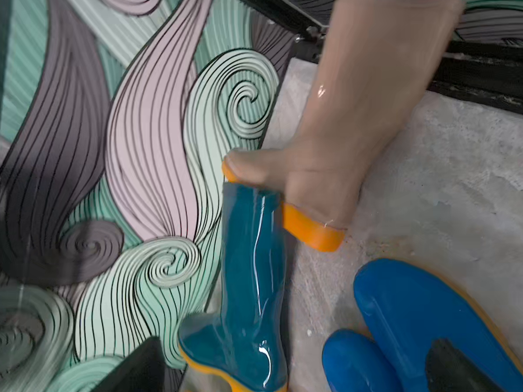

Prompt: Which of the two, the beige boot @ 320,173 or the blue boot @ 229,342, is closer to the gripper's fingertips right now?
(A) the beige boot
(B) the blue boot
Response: A

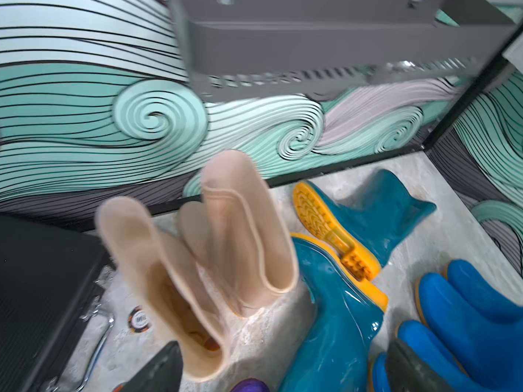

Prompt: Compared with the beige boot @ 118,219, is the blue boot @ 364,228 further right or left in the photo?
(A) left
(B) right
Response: B

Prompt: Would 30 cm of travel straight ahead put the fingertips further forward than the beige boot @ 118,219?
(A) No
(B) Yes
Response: B

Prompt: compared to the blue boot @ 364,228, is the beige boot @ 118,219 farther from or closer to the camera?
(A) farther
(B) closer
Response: B

